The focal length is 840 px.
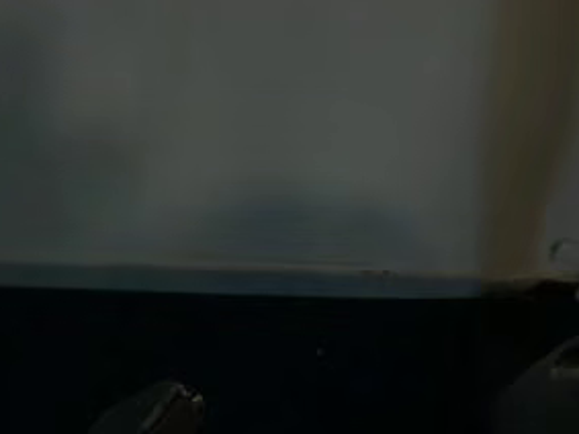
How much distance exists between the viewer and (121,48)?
1.958 feet

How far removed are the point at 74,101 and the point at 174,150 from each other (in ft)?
0.249

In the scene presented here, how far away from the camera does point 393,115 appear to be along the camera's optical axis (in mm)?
592

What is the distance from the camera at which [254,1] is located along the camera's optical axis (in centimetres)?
59.8

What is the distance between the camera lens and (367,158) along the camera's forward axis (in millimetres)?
589

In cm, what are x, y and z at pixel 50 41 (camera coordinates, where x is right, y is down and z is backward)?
(-16.2, -11.8, -59.9)

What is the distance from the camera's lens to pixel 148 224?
0.584 meters

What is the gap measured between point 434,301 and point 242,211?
5.74 inches

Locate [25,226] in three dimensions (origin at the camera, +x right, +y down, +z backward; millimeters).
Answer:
(-179, 8, -586)

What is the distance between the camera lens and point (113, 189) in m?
0.589

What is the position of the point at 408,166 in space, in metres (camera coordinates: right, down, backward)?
(0.084, -0.034, -0.588)

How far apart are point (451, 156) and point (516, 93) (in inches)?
2.58

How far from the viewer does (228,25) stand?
23.49 inches

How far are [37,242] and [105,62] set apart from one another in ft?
0.432

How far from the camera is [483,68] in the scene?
0.595m

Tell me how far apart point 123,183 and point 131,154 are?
21mm

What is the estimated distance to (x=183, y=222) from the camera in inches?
22.99

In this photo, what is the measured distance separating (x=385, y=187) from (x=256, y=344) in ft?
0.465
